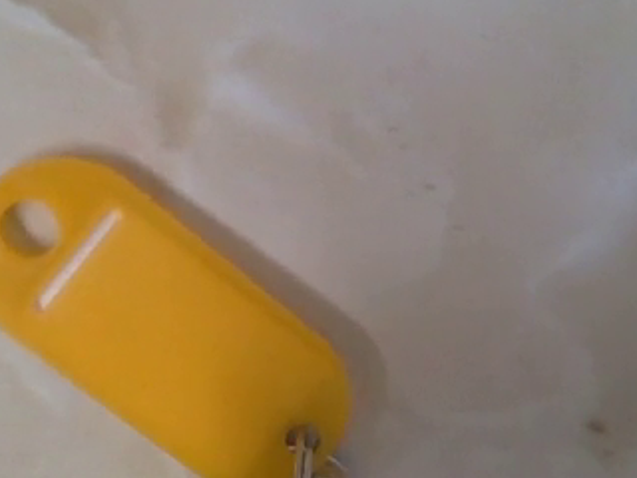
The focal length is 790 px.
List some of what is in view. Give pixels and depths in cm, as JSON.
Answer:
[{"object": "tabletop", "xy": [556, 68], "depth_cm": 9.0}]

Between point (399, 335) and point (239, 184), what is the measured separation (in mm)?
27

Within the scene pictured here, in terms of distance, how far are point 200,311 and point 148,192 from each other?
1.5 centimetres

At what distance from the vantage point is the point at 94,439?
9.4 centimetres

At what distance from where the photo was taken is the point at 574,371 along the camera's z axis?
0.101m

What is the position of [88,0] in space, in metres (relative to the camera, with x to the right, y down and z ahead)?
(-0.024, -0.025, 0.081)

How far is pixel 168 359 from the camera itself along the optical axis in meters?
0.090

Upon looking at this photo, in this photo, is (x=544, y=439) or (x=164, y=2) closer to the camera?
(x=164, y=2)

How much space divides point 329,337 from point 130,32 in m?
0.042

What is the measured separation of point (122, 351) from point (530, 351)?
0.050 m

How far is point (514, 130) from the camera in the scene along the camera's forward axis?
91 millimetres

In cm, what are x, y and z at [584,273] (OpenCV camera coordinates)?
(3.3, 0.4, 9.8)

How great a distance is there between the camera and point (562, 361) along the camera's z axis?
100 mm

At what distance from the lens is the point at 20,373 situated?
0.091 meters

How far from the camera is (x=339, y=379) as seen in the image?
95 mm

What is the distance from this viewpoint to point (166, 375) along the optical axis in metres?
0.090
